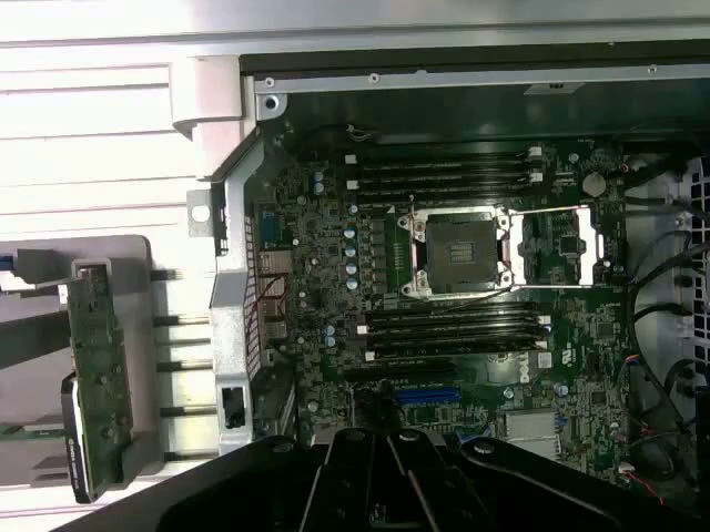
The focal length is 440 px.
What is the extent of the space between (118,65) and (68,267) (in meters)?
0.176

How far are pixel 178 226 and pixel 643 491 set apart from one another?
0.456 metres

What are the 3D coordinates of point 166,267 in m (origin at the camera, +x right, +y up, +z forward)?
(-0.160, 0.003, 0.373)

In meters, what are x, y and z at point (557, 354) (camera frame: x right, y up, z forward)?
(0.172, -0.070, 0.367)

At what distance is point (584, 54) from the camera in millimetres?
210

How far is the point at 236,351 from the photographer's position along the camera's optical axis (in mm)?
209

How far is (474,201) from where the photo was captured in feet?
1.175

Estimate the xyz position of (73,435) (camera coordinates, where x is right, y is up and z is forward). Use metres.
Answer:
(-0.192, -0.112, 0.295)

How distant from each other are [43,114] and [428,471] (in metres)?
0.429

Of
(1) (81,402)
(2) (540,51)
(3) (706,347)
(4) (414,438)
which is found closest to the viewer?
(4) (414,438)

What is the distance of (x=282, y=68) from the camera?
0.205 m

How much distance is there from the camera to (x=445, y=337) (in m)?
0.362

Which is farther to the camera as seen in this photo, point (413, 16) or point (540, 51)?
point (413, 16)

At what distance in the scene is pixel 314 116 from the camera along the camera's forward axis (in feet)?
0.854

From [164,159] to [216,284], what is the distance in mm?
206

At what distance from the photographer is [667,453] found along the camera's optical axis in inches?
14.36

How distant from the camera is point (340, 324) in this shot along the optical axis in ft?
1.180

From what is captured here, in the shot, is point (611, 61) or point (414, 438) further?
point (611, 61)

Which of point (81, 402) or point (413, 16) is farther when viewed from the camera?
point (413, 16)

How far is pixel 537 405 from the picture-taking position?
14.48 inches

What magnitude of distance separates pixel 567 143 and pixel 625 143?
52 mm

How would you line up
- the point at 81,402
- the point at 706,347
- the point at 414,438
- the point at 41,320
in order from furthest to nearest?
the point at 706,347, the point at 41,320, the point at 81,402, the point at 414,438

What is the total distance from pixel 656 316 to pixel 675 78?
0.794ft
